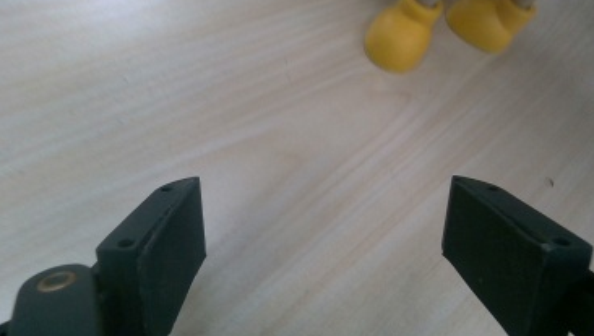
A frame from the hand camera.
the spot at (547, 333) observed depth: 2.8 inches
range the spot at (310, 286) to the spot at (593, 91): 10.1 inches
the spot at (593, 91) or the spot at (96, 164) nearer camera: the spot at (96, 164)
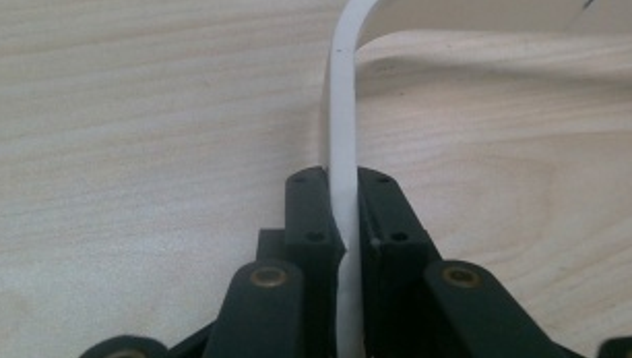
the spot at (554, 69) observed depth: 6.8 inches
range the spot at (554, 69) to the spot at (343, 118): 4.6 inches
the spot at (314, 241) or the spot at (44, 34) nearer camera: the spot at (314, 241)
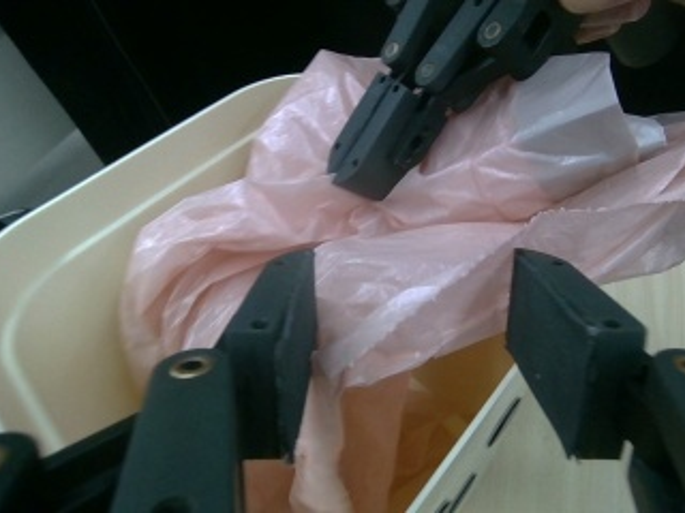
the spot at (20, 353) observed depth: 6.3 inches
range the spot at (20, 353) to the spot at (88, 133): 54.1 inches
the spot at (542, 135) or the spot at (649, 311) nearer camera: the spot at (542, 135)
